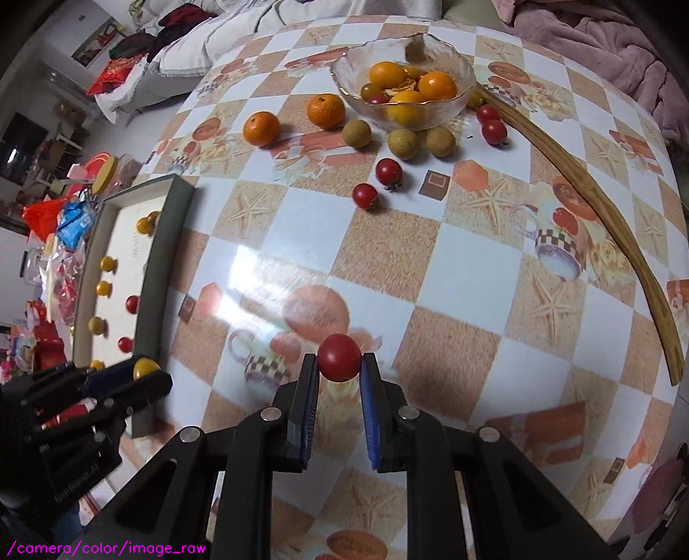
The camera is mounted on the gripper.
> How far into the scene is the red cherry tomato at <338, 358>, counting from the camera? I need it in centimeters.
11
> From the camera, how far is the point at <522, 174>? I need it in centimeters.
18
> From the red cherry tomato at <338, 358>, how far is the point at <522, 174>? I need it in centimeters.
21
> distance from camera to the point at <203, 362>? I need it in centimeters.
21
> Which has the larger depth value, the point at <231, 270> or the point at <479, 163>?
point at <231, 270>
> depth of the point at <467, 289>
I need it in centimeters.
17
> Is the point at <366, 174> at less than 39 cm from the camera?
Yep.
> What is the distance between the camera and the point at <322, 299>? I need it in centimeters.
20
